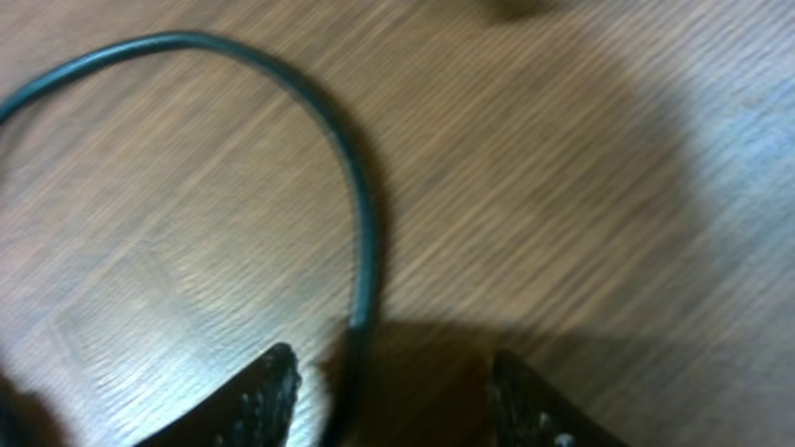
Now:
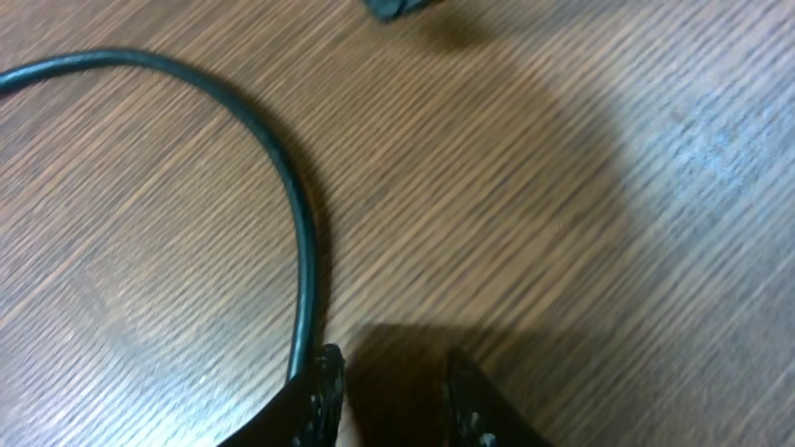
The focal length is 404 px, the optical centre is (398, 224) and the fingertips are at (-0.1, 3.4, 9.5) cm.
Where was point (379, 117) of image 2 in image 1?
[437, 101]
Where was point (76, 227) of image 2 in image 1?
[147, 203]
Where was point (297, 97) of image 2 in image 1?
[356, 80]
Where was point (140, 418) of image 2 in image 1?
[205, 384]
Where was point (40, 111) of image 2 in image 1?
[113, 93]
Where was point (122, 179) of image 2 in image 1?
[189, 158]
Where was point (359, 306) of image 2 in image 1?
[415, 286]
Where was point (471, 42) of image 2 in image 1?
[532, 25]
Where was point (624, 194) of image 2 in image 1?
[691, 183]
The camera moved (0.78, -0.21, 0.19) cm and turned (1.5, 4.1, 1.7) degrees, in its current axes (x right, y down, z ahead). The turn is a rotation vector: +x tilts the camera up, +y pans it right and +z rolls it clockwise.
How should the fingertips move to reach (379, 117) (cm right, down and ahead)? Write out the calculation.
Match in image 1: (437, 101)
Lens distortion: small
With the camera's turn undone = (437, 101) rotated by (-1.5, -4.1, -1.7) degrees = (404, 112)
Parallax in x = 404 - 379 = 25 px
Pixels from centre = 404 - 398 = 6 px
Depth = (focal length · move right - pixels from centre · move ahead) / parallax = (404 · 0.78 - 6 · 0.19) / 25 = (315.12 - 1.14) / 25 = 313.98 / 25 = 12.6 cm
Right of the camera = (x - centre x) · depth / focal length = (379 - 398) · 12.6 / 404 = -0.6 cm
Down from the camera = (y - centre y) · depth / focal length = (117 - 224) · 12.6 / 404 = -3.3 cm
Offset = (right, down, depth) - fingertips = (-0.6, -3.3, 12.6) - (-0.1, 3.4, 9.5) = (-0.5, -6.7, 3.1) cm
Between the fingers? no
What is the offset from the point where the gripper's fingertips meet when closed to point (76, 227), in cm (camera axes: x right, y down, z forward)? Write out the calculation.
Match in image 1: (147, 203)
Lens distortion: small
With the camera's turn undone = (147, 203) rotated by (-1.5, -4.1, -1.7) degrees = (105, 221)
Parallax in x = 105 - 76 = 29 px
Pixels from centre = 105 - 398 = -293 px
Depth = (focal length · move right - pixels from centre · move ahead) / parallax = (404 · 0.78 - (-293) · 0.19) / 29 = (315.12 - (-55.67)) / 29 = 370.79 / 29 = 12.8 cm
Right of the camera = (x - centre x) · depth / focal length = (76 - 398) · 12.8 / 404 = -10.2 cm
Down from the camera = (y - centre y) · depth / focal length = (227 - 224) · 12.8 / 404 = 0.1 cm
Offset = (right, down, depth) - fingertips = (-10.2, 0.1, 12.8) - (-0.1, 3.4, 9.5) = (-10.1, -3.3, 3.3) cm
Between the fingers? no
